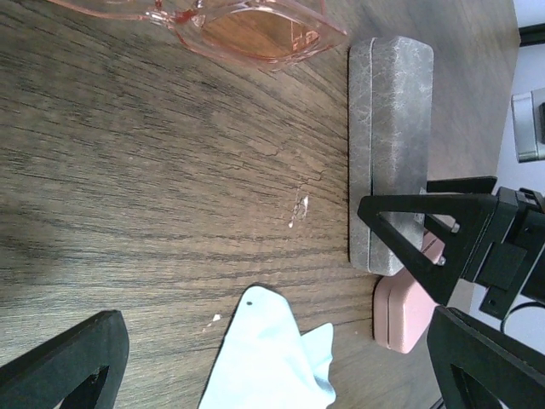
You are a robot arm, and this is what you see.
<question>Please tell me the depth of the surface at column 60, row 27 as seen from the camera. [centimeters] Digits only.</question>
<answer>10.1</answer>
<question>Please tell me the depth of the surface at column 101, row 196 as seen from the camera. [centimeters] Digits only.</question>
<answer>11.7</answer>
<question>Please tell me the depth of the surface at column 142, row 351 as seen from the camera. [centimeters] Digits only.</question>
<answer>13.7</answer>
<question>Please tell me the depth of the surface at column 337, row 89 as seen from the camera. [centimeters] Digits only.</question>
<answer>21.7</answer>
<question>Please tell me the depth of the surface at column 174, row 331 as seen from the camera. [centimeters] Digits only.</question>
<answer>14.7</answer>
